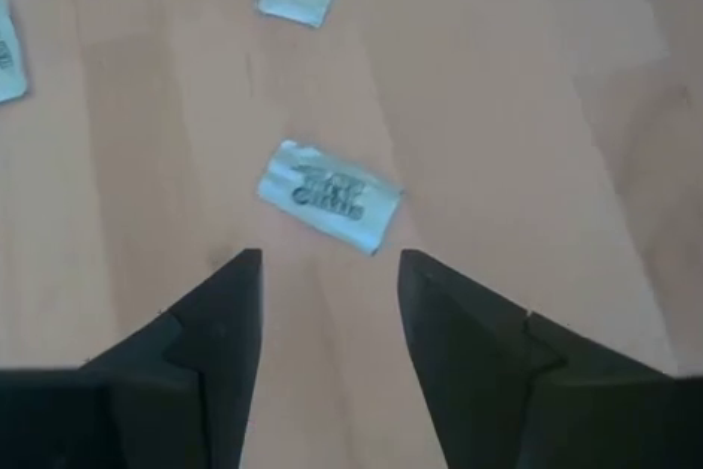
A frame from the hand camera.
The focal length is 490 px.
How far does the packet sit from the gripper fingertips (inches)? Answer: 4.7
